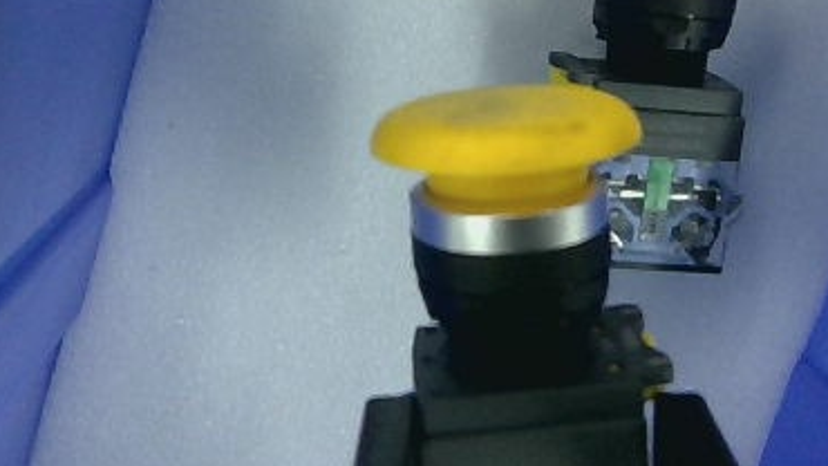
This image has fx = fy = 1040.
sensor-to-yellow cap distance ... 15.0cm
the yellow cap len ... 3.9cm
